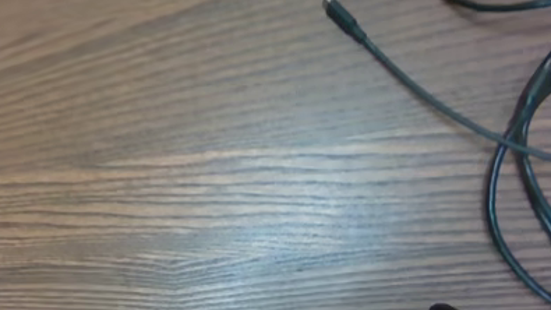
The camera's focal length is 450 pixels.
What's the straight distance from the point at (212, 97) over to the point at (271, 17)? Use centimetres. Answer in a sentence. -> The 3D distance between the point at (212, 97) and the point at (271, 17) comes to 7 centimeters.
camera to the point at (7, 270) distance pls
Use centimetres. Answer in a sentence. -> Along the camera's viewing axis, the point at (7, 270) is 31 centimeters out.
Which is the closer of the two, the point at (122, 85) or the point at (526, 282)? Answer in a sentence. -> Of the two, the point at (122, 85) and the point at (526, 282), the one nearest the camera is the point at (526, 282).
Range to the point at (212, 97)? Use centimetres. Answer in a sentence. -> The camera sees the point at (212, 97) at a depth of 32 centimeters.
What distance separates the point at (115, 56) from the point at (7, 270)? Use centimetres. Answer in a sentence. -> A string stretched from the point at (115, 56) to the point at (7, 270) would measure 18 centimeters.
